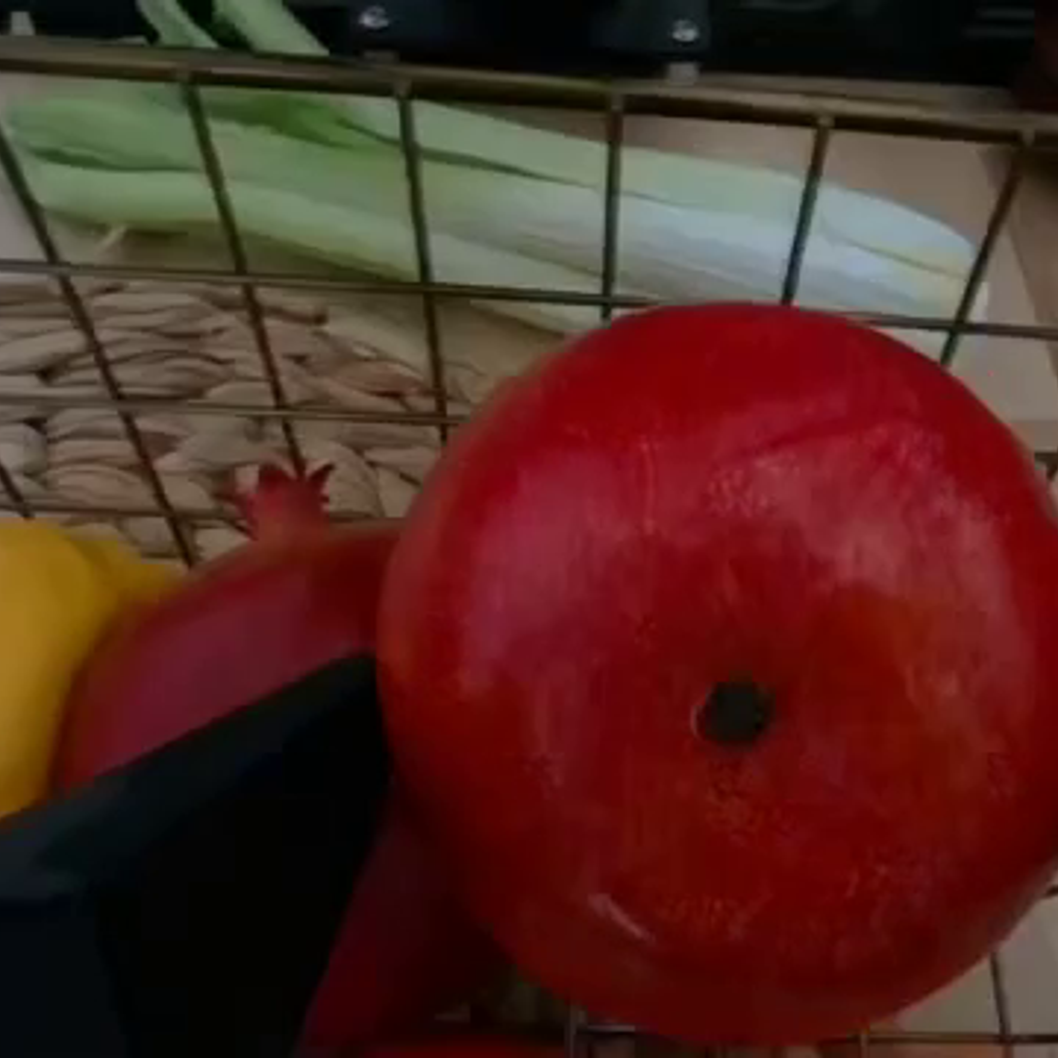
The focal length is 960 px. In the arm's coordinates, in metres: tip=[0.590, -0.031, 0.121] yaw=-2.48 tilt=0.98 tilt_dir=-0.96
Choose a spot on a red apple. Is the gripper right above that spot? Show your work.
Red apple: pixel (742, 662)
Spot straight below the gripper: (753, 703)
Gap right in the image ~ -0.006 m
Gap up in the image ~ -0.011 m (as if seen from straight overhead; perspective puts the point's pixel above the landing spot)
Image right, in the arm's axes = (cos(yaw), sin(yaw)) = (cos(-2.48), sin(-2.48)) = (-0.789, -0.614)
Image up, in the arm's axes = (-sin(yaw), cos(yaw)) = (0.614, -0.789)
Move = gap right * image right + gap up * image up = -0.006 * (-0.789, -0.614) + (-0.011) * (0.614, -0.789) = (-0.002, 0.012) m
Target = tip + move = (0.590, -0.031) + (-0.002, 0.012) = (0.588, -0.019) m
Length of the move = sqrt((-0.002)**2 + 0.012**2) = 0.012 m
Lined up (within 0.02 m)? 0.012 < 0.02, so yes
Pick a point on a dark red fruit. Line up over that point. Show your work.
Dark red fruit: pixel (221, 662)
Spot straight below the gripper: (753, 703)
Gap right in the image ~ -0.069 m
Gap up in the image ~ 0.013 m
Image right, in the arm's axes = (cos(yaw), sin(yaw)) = (cos(-2.48), sin(-2.48)) = (-0.789, -0.614)
Image up, in the arm's axes = (-sin(yaw), cos(yaw)) = (0.614, -0.789)
Move = gap right * image right + gap up * image up = -0.069 * (-0.789, -0.614) + 0.013 * (0.614, -0.789) = (0.062, 0.032) m
Target = tip + move = (0.590, -0.031) + (0.062, 0.032) = (0.652, 0.001) m
Length of the move = sqrt(0.062**2 + 0.032**2) = 0.070 m
Lined up before the move (within 0.02 m)? 0.070 >= 0.02, so no
